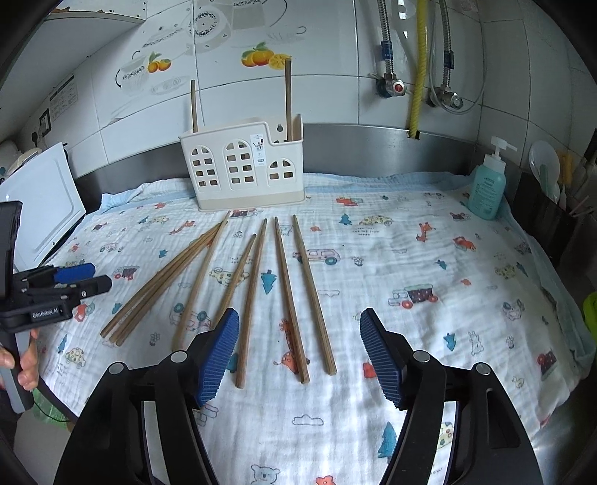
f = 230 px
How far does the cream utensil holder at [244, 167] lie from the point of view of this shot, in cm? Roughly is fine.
33

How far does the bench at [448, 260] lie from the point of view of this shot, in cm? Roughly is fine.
25

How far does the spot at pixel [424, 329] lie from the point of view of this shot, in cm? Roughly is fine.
18

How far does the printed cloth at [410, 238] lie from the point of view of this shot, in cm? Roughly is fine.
29

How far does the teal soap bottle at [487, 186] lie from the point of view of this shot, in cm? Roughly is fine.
30

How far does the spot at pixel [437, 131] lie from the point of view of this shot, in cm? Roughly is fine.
40

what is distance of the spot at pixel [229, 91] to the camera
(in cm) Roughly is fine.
37

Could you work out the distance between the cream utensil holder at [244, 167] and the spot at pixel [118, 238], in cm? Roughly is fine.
28

